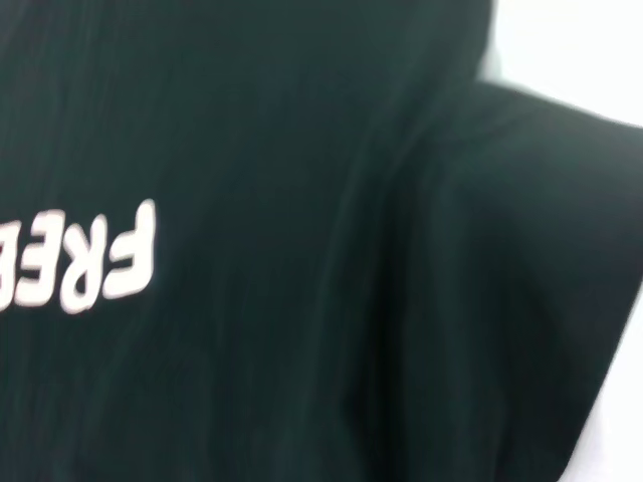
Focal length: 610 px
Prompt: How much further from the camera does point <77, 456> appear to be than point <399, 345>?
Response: 7.3 centimeters behind.

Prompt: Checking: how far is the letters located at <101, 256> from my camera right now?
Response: Depth: 33.2 centimeters.

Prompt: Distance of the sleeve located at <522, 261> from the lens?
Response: Close to 21.5 centimeters.

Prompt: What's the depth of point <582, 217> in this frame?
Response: It's about 20.9 centimeters away.

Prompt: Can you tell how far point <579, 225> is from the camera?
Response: The camera is 20.9 centimeters from point <579, 225>.

